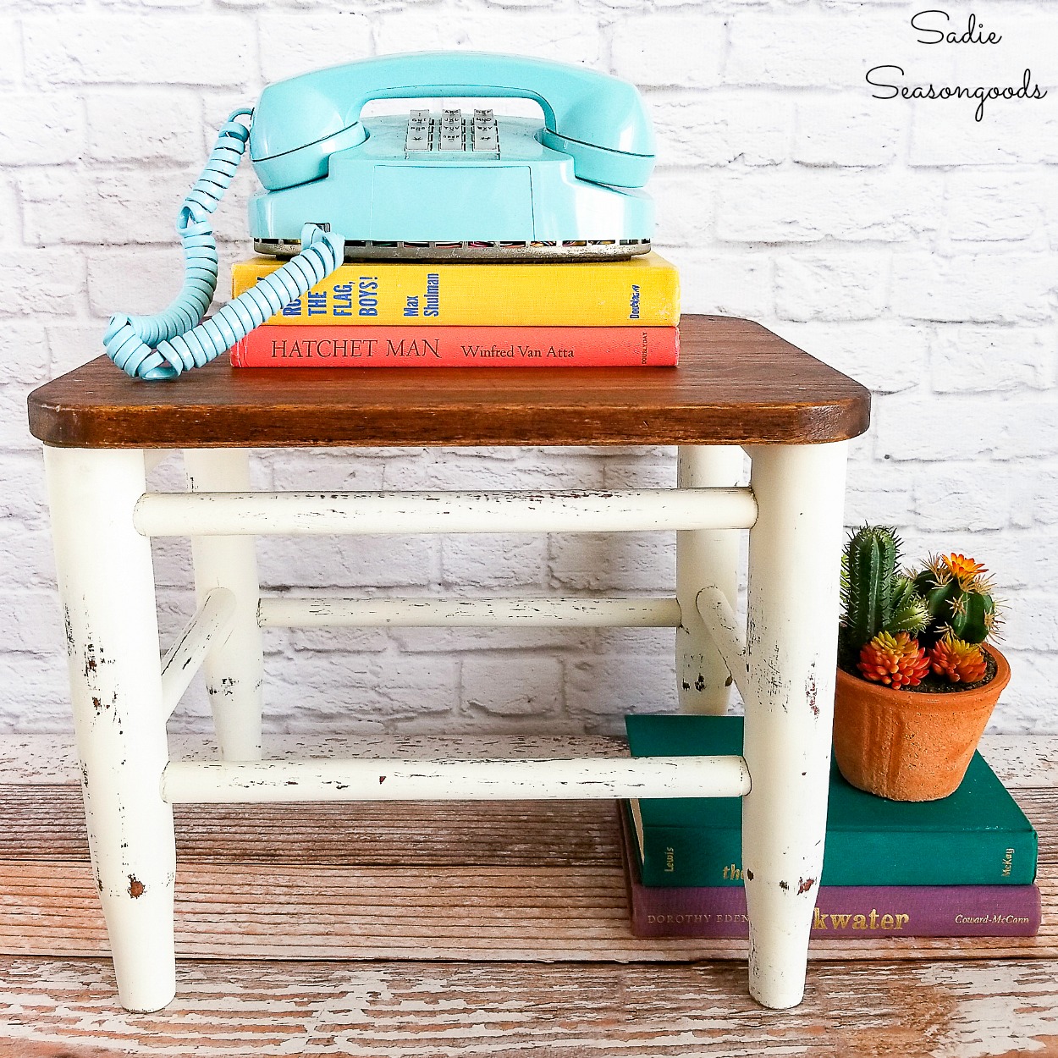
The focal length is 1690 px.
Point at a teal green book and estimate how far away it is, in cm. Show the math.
Pixel: (851, 823)
Opposite edges: (631, 801), (1035, 849)
Size in pixels = sqrt((1035 - 631)**2 + (849 - 801)**2) = 407 px
True size ~ 21.4 cm
Distance = focal length * true size / size in pixels = 1690 * 21.4 / 407 = 88.9 cm
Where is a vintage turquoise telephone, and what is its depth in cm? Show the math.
Pixel: (405, 187)
Opposite edges: (112, 318), (646, 115)
Size in pixels = sqrt((646 - 112)**2 + (318 - 115)**2) = 571 px
True size ~ 28.1 cm
Distance = focal length * true size / size in pixels = 1690 * 28.1 / 571 = 83.2 cm
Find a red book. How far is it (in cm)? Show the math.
Pixel: (457, 346)
Opposite edges: (232, 349), (676, 346)
Size in pixels = sqrt((676 - 232)**2 + (349 - 346)**2) = 444 px
True size ~ 21.2 cm
Distance = focal length * true size / size in pixels = 1690 * 21.2 / 444 = 80.7 cm
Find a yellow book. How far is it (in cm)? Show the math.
Pixel: (482, 293)
Opposite edges: (232, 293), (676, 293)
Size in pixels = 676 - 232 = 444 px
True size ~ 21.1 cm
Distance = focal length * true size / size in pixels = 1690 * 21.1 / 444 = 80.3 cm
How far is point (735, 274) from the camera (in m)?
1.06
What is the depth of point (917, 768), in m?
0.91
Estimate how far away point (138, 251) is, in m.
1.05
